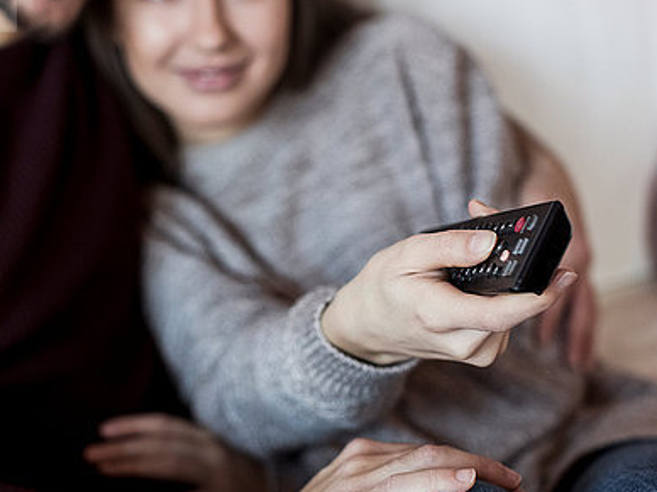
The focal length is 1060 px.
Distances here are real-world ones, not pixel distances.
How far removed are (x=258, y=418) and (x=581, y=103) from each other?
0.63 meters

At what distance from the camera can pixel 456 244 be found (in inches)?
25.2

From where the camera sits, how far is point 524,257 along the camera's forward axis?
0.59 m

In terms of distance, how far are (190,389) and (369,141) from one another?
11.9 inches

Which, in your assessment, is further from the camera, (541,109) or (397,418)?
(541,109)

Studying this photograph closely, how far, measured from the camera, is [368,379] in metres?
0.78

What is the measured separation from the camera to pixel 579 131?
1312mm

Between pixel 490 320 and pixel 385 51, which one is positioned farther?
pixel 385 51

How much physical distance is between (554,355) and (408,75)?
0.31 m

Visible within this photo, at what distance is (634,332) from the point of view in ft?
4.27

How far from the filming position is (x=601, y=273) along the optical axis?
137cm

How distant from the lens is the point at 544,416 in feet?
3.19

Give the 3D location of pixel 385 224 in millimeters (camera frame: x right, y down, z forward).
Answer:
(53, -20, 993)

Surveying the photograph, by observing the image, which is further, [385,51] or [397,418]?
[385,51]

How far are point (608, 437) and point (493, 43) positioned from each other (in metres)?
0.51

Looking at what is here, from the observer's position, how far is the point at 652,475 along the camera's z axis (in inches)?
31.9

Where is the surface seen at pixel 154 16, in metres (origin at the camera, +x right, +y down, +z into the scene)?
(-0.17, -0.22, 1.01)

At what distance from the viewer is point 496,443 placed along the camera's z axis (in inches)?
37.0

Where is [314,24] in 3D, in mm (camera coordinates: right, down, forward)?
(-15, -232, 1110)

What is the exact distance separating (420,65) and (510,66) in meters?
0.22

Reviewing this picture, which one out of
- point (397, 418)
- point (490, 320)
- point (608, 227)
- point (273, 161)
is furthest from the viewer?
point (608, 227)

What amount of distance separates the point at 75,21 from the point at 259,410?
0.42 m

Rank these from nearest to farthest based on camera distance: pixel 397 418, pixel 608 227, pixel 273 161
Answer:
pixel 397 418
pixel 273 161
pixel 608 227
